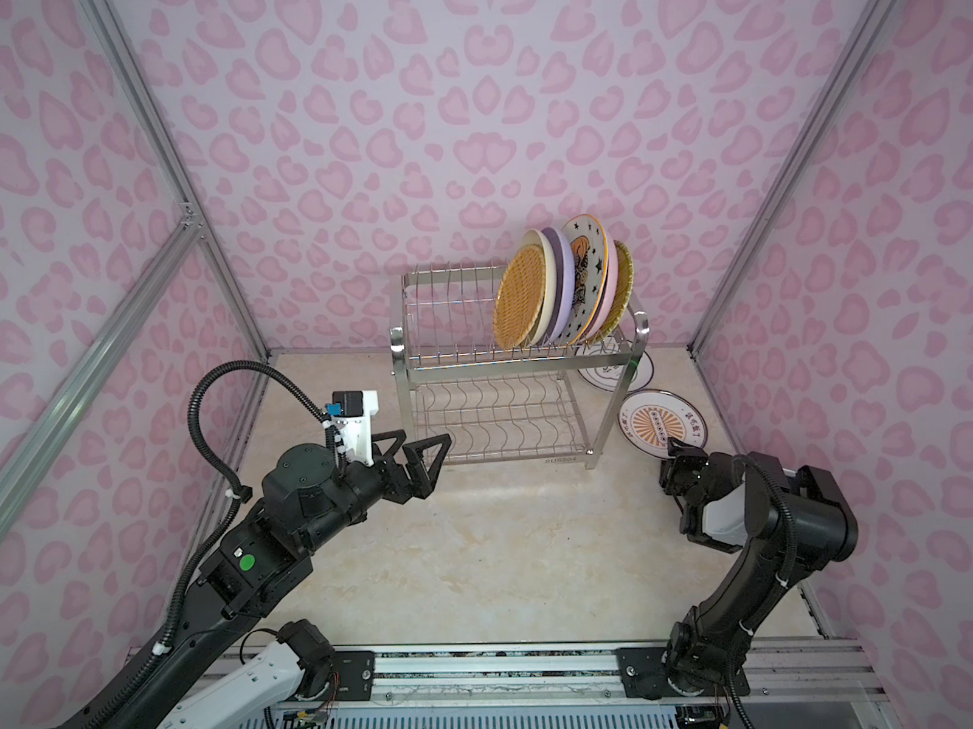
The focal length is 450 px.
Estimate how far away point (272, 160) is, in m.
0.884
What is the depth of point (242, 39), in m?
0.745
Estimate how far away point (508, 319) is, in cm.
81.5
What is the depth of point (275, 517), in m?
0.470
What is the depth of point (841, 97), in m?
0.774
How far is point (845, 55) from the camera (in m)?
0.749
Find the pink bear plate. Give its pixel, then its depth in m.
(611, 293), 0.680 m
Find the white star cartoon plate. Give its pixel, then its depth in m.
(587, 235), 0.742 m
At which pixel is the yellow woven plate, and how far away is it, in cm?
(626, 288), 70.0 cm
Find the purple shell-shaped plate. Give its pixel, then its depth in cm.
(565, 270), 67.6 cm
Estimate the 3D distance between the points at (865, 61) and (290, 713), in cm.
140.1
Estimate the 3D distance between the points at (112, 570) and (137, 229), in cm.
58.1
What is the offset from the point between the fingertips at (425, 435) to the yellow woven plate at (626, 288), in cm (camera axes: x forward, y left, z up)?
7.2, -30.5, 21.8
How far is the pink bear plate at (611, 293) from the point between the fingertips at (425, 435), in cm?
34.7
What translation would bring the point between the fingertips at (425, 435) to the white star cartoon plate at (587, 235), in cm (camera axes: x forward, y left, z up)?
11.4, -25.6, 31.5
